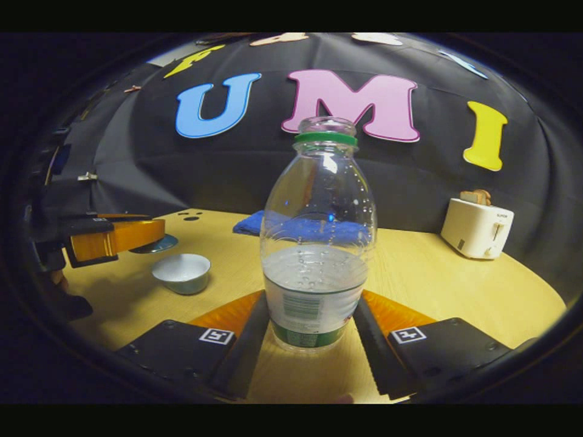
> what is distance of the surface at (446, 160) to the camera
53.3 cm
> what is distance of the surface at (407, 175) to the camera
59.5 cm
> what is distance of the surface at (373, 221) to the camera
10.3 cm
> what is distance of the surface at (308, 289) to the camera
9.7 cm
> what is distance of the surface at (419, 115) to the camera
48.6 cm
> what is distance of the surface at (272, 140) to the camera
64.6 cm
